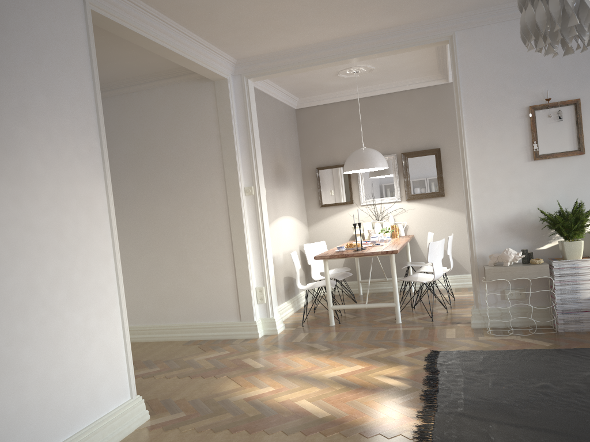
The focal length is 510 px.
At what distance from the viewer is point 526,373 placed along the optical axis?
3346 millimetres

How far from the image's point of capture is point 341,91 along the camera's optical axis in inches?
272

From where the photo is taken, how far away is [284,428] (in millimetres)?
2912

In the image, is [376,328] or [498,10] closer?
[498,10]

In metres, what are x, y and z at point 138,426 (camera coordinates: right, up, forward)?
(-0.97, -1.22, 3.16)

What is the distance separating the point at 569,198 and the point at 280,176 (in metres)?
3.23

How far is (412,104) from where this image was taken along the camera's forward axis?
6.75m

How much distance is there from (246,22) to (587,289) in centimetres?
351

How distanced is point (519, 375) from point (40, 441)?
2.84 metres

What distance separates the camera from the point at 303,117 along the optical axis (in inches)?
284

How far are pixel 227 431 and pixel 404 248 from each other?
4463 millimetres

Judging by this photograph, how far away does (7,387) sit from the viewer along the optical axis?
2353mm

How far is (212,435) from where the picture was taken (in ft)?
9.59

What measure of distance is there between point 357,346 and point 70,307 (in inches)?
98.1

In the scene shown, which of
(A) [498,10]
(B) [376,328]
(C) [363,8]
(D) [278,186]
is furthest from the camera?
(D) [278,186]

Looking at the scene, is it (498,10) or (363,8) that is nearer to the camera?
(363,8)

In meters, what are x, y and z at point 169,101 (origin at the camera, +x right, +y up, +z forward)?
(-1.30, 1.32, 5.29)

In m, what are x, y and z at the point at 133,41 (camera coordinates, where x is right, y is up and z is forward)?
(-1.20, 1.39, 3.79)

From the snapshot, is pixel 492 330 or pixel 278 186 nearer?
pixel 492 330

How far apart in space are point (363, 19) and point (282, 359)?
2.96 m

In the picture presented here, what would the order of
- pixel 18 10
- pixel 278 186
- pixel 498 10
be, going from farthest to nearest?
pixel 278 186 → pixel 498 10 → pixel 18 10

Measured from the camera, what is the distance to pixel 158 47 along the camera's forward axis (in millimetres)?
3978

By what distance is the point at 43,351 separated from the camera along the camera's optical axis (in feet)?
8.44
